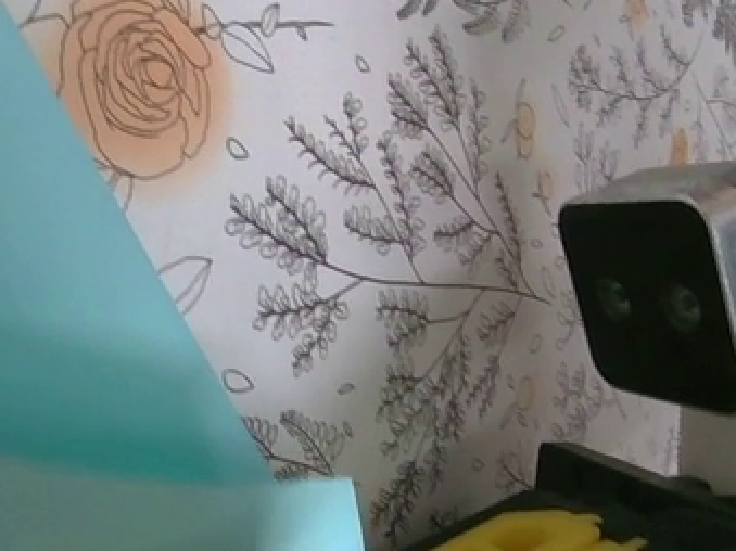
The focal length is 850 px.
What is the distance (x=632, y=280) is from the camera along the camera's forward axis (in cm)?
15.8

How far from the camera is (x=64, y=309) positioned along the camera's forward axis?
10.6 centimetres

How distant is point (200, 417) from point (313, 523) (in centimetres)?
2.7

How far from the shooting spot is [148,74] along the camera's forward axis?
0.393 feet

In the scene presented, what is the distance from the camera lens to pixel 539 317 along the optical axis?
22.7 cm

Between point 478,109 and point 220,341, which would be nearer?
point 220,341

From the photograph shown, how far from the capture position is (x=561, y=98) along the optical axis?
0.233 meters

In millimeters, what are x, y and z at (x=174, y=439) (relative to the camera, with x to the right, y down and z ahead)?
(-28, 24, 122)

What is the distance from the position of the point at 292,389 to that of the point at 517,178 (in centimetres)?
9.4

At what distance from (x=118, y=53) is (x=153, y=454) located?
0.056m

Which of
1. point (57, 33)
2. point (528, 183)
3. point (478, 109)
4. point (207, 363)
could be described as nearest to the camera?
point (57, 33)

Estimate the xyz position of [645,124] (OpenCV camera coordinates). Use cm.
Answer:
(9.2, -5.0, 28.8)

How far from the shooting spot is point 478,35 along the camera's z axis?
0.639 feet

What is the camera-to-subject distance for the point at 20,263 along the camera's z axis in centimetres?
10.1

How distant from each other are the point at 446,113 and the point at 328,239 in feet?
0.158

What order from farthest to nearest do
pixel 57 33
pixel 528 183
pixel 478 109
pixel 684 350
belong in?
pixel 528 183 → pixel 478 109 → pixel 684 350 → pixel 57 33

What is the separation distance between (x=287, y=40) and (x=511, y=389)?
11.2 cm

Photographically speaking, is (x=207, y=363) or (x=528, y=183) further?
(x=528, y=183)

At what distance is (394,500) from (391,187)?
0.210ft

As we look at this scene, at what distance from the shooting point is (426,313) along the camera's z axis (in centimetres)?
18.1

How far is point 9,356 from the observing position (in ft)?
0.330

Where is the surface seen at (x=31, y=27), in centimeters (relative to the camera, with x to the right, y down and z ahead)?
(-4.2, -3.1, 10.4)

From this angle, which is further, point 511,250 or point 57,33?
point 511,250
